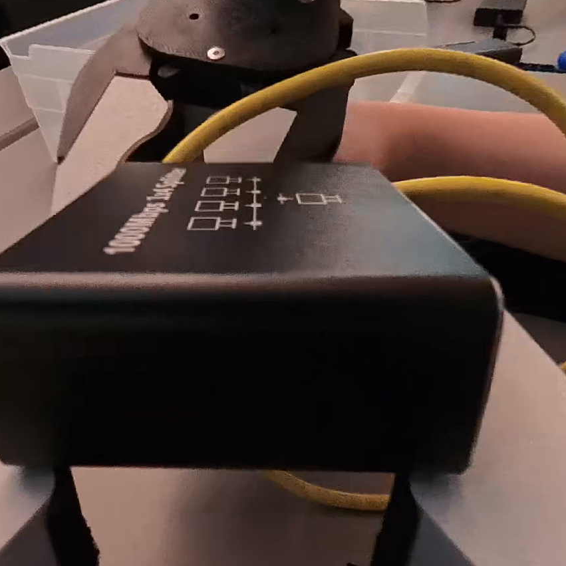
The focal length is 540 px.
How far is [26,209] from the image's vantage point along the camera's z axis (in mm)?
405

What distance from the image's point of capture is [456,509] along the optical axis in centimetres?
7.0

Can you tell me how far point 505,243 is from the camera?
0.318m

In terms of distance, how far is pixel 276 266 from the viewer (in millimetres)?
66

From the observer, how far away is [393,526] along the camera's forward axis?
0.078 m

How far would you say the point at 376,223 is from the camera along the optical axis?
0.279 feet

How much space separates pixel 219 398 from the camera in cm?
6.6

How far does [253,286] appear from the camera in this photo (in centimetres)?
6.3

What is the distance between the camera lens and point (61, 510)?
0.226ft

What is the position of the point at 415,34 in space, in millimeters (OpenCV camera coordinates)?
(113, -218, 497)
